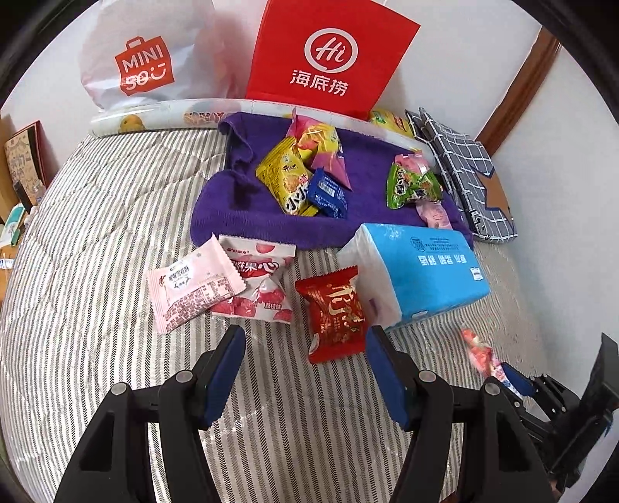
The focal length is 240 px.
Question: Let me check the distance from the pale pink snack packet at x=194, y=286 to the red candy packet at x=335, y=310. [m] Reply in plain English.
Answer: Estimated: 0.112 m.

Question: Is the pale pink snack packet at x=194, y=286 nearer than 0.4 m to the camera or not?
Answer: Yes.

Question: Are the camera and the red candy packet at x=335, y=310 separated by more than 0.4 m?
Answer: No.

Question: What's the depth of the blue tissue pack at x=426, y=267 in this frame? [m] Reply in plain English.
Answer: That's 0.181 m.

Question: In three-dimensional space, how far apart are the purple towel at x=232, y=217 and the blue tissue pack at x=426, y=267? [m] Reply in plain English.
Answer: Straight line: 0.164 m.

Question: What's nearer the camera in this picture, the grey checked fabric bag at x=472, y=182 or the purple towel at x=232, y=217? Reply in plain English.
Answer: That's the purple towel.

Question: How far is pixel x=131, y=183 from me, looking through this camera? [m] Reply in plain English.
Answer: 0.211 m or so.

